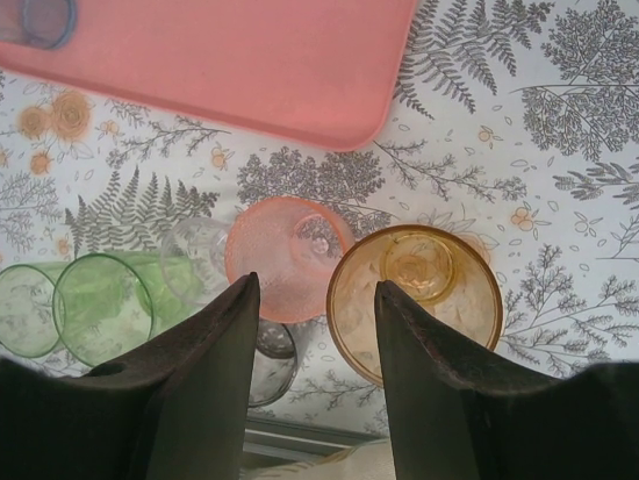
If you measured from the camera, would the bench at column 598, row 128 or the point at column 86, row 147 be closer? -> Comparing the bench at column 598, row 128 with the point at column 86, row 147, the nearer to the camera is the bench at column 598, row 128.
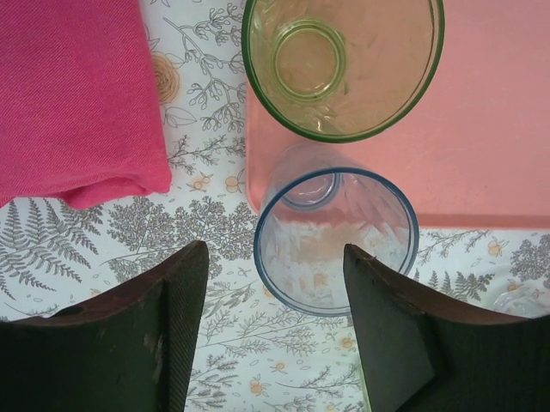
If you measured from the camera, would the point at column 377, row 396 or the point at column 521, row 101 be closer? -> Comparing the point at column 377, row 396 with the point at column 521, row 101, the nearer to the camera is the point at column 377, row 396.
